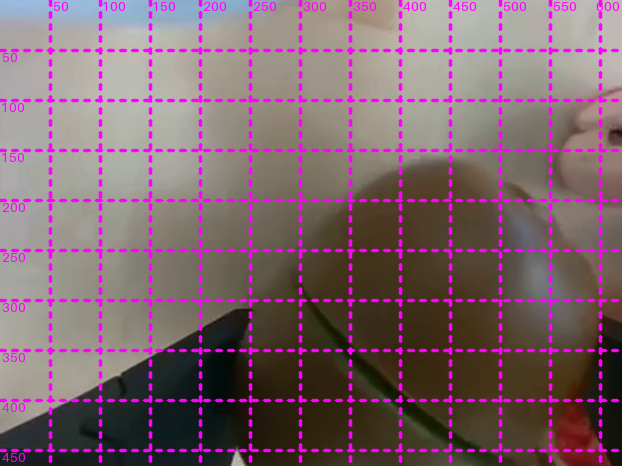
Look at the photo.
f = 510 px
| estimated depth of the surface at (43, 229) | 4 inches |
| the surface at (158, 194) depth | 4 inches |
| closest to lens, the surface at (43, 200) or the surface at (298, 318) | the surface at (298, 318) |
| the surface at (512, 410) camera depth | 3 inches |
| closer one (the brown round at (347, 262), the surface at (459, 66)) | the brown round at (347, 262) |
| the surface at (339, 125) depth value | 4 inches |
